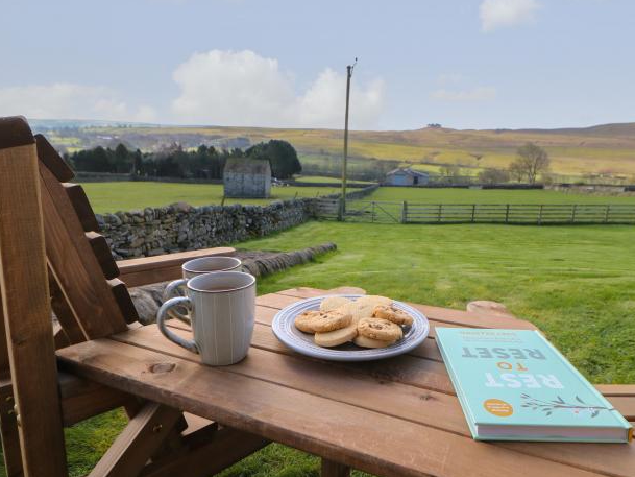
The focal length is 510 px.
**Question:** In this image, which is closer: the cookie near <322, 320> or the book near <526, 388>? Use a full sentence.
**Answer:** When the cookie near <322, 320> and the book near <526, 388> are compared by distance to the camera, the closer is the book.

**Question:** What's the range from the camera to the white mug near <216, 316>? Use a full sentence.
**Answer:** The distance between the lens and the white mug near <216, 316> is 21.6 inches.

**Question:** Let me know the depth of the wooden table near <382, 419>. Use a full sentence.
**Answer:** In camera coordinates, the wooden table near <382, 419> has a depth of 19.0 inches.

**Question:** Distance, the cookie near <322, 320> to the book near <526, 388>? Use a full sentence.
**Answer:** The segment joining the cookie near <322, 320> and the book near <526, 388> has a length of 9.5 inches.

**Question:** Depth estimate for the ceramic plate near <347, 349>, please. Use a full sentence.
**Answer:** The camera sees the ceramic plate near <347, 349> at a depth of 23.2 inches.

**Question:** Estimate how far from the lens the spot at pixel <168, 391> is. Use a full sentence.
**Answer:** In camera coordinates, the spot at pixel <168, 391> has a depth of 20.8 inches.

